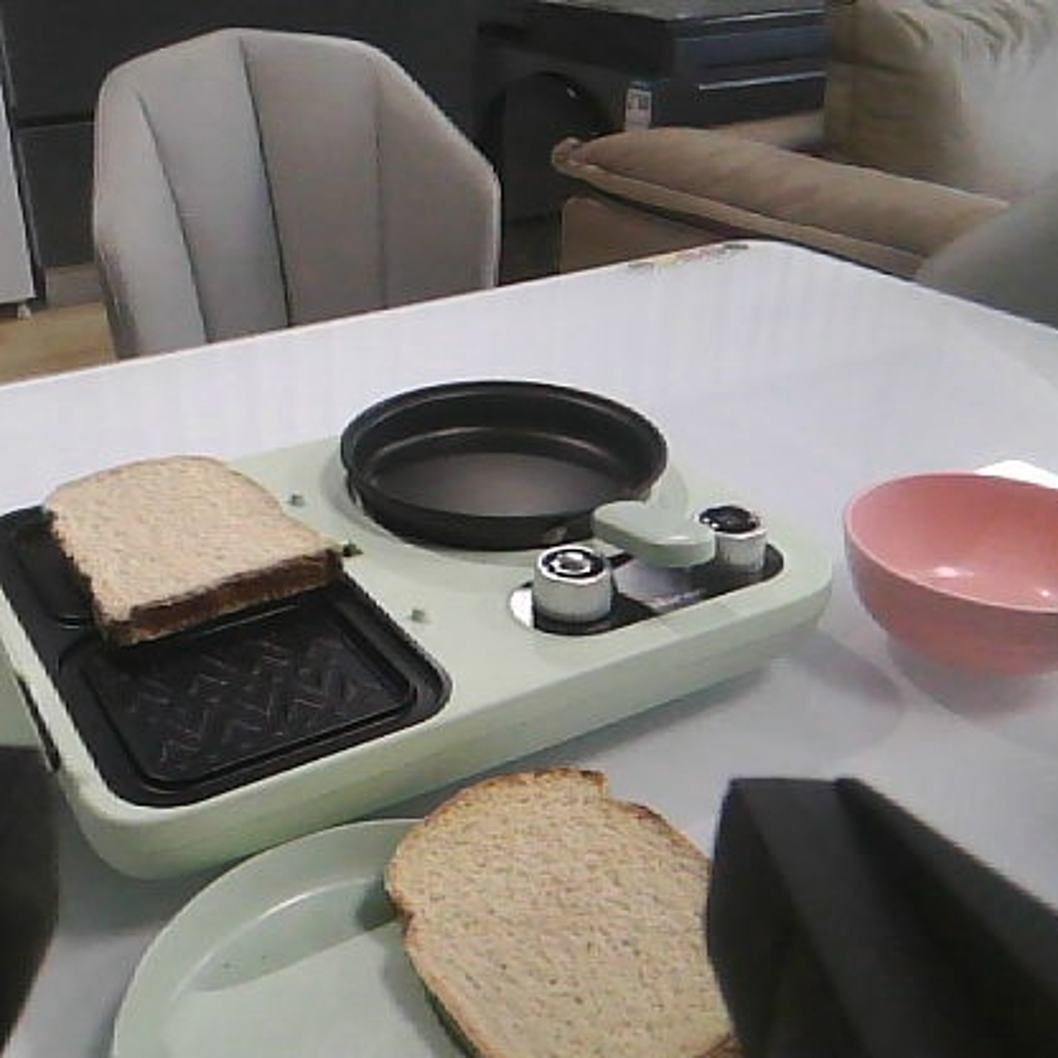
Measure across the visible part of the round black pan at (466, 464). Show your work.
Physical size ≈ 15.6 cm
Edges: (344, 465), (665, 465)
Size in the image = 665 − 344 = 321 px
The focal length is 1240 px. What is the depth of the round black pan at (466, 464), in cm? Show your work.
Distance = focal length × physical size ÷ size in the image = 1240 × 15.6 ÷ 321 = 60.3 cm
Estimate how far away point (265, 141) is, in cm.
147.1
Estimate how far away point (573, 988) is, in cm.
39.5
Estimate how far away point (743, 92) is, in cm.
214.5
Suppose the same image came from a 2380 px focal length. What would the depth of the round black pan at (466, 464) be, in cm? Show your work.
Distance = focal length × physical size ÷ size in the image = 2380 × 15.6 ÷ 321 = 115.7 cm
